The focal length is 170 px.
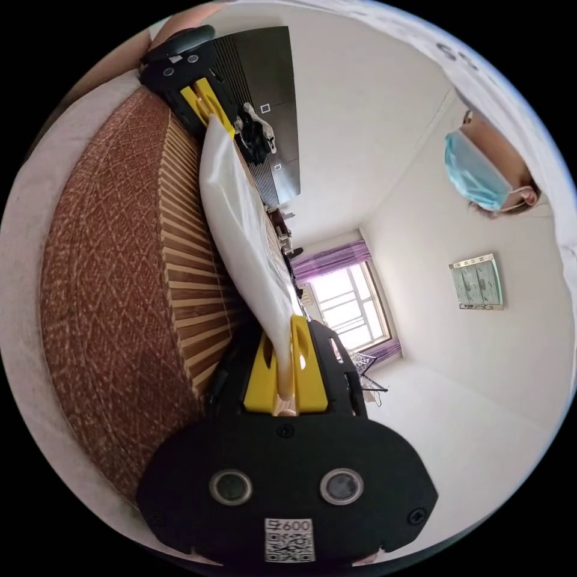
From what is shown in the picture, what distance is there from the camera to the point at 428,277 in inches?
119.28

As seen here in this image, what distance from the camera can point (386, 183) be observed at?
2.917 metres

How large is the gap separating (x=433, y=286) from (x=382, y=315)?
2.469m

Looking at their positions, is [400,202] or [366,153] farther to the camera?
[400,202]

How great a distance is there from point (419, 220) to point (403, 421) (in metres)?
4.342

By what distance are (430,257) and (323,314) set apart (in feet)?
11.712

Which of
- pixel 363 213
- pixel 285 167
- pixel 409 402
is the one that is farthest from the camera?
pixel 363 213

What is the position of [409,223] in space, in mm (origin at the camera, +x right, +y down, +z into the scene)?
(2725, -1635, 3037)

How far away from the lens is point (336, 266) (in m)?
5.223

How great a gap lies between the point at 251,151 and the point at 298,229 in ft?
10.573

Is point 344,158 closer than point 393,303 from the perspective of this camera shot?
Yes

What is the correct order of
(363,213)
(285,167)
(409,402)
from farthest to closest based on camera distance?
(363,213), (409,402), (285,167)

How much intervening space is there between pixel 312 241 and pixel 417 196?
10.772 feet

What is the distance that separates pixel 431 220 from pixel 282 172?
113.71 inches

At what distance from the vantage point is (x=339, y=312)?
5509 millimetres

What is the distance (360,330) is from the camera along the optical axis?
5423 mm

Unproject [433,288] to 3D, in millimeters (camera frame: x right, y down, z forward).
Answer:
(3216, -160, 2941)

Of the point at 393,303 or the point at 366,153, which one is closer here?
the point at 366,153

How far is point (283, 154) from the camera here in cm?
169.6

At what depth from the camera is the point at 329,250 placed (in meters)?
5.260

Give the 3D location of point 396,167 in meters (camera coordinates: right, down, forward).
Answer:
(2.152, -2.552, 2.384)

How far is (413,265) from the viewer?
342.5 centimetres

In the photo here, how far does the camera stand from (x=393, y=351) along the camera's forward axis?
16.386 feet
